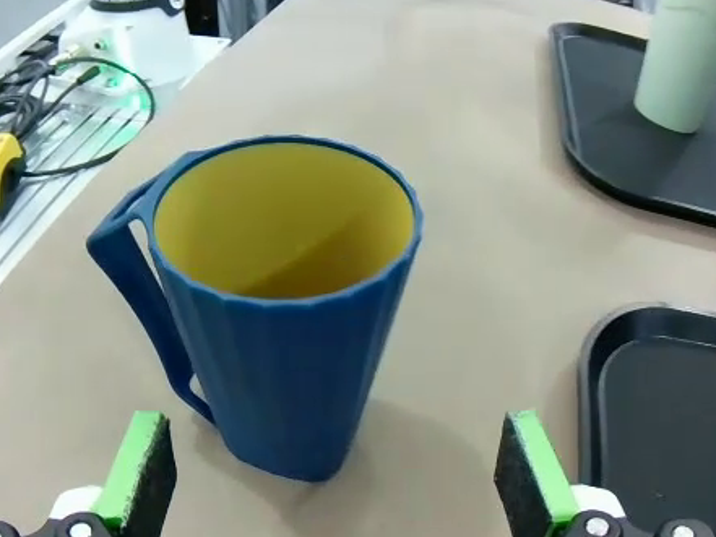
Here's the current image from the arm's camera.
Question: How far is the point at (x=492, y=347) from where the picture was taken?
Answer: Estimated at 28.4 cm.

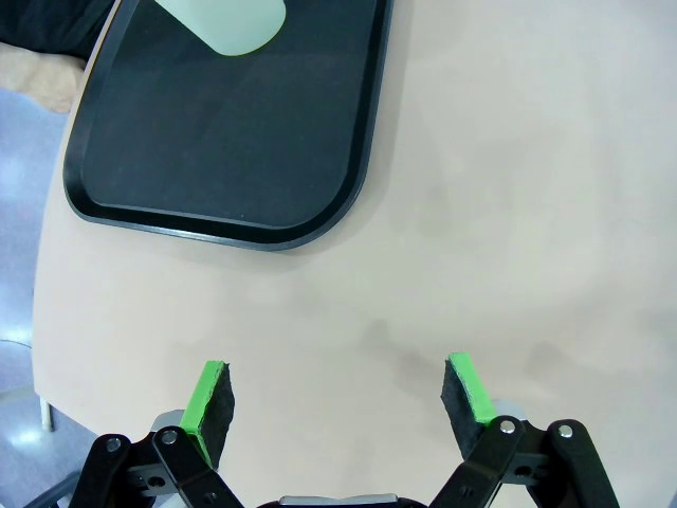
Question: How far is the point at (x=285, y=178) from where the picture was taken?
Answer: Estimated at 23.6 cm.

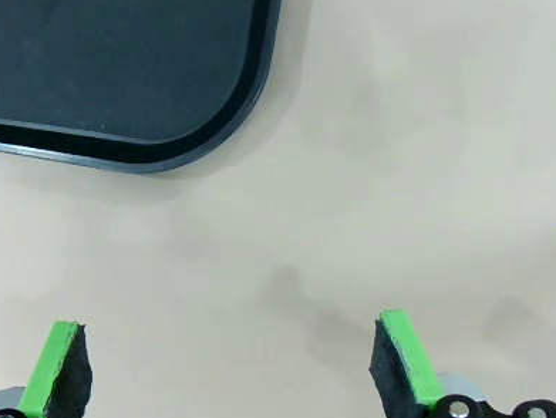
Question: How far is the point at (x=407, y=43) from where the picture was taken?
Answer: Estimated at 22.1 cm.

